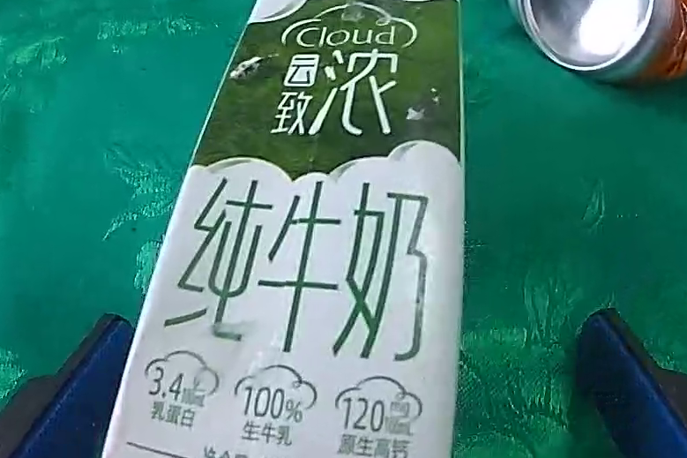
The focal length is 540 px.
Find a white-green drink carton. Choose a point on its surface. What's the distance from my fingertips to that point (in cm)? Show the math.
Where the fingertips would meet: pixel (363, 315), depth ≈ 13.1 cm
White-green drink carton: pixel (287, 389), depth ≈ 6.9 cm
Ahead = object depth - fingertip depth = 6.9 - 13.1 = -6.2 cm
Right of the fingertips ≈ -1.0 cm
Down from the fingertips ≈ -0.6 cm
Straight-line distance = √(ahead² + right² + down²) = √((-6.2)² + (-1.0)² + (-0.6)²) = 6.3 cm
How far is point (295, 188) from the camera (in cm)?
8.8
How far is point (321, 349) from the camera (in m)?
0.072
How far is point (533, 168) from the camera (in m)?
0.140
